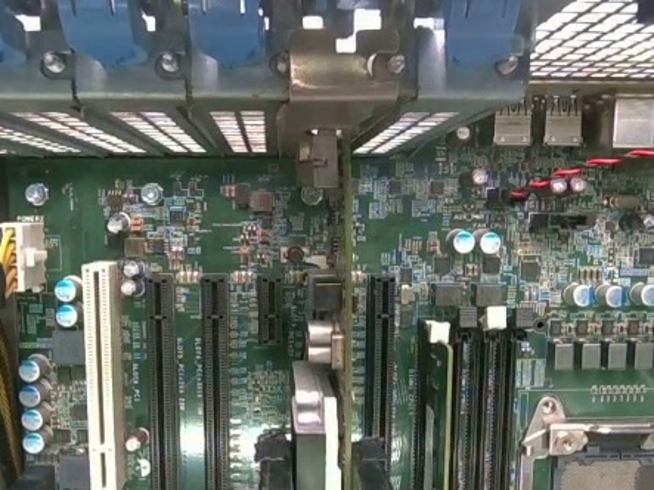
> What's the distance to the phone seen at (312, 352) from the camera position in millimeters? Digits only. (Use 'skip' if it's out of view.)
skip
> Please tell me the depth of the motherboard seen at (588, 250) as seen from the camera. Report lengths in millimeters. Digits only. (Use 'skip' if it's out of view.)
226
